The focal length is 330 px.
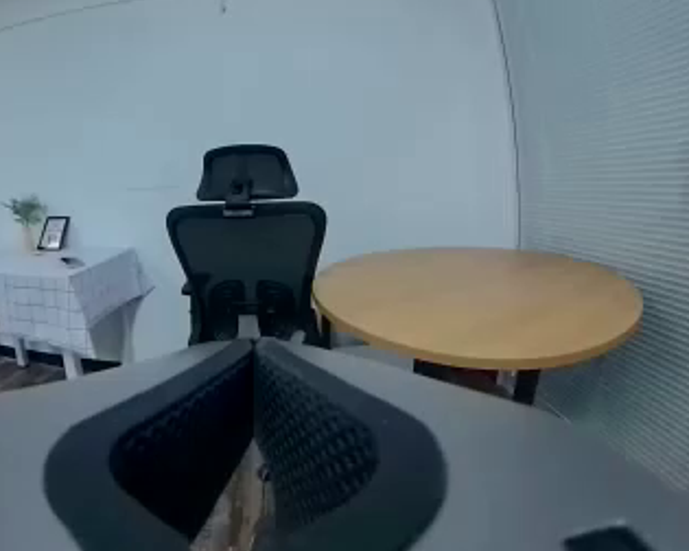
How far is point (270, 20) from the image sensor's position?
130.4 cm

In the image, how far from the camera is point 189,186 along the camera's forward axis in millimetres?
1448

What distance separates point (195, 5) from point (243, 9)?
26.7 cm

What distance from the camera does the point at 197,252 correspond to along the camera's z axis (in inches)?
39.54

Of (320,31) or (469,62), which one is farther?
(469,62)

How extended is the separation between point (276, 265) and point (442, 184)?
3.425ft

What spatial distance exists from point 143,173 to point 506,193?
179.2cm

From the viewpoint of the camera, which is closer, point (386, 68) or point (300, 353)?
point (300, 353)

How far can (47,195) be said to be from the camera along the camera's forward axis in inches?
50.72

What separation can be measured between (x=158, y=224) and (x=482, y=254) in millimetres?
1510

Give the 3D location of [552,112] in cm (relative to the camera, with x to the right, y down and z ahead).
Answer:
(87.3, -59.2, 118.0)

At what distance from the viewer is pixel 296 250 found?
1043mm

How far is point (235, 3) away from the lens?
4.063 ft

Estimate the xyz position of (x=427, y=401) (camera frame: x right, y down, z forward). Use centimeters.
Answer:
(2.0, 3.1, 8.3)

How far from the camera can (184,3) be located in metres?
1.18

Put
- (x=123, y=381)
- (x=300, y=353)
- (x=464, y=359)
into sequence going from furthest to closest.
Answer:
(x=464, y=359) → (x=300, y=353) → (x=123, y=381)

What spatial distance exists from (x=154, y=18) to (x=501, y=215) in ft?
6.75

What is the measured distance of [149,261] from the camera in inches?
59.43

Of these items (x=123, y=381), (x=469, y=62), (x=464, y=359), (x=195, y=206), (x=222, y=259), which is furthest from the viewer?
(x=469, y=62)

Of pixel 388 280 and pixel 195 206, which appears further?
pixel 388 280

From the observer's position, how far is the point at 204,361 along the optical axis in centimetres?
9.3

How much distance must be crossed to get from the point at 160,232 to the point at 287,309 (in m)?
0.84

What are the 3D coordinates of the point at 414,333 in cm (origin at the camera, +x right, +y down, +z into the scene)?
(14.7, 12.2, 72.8)
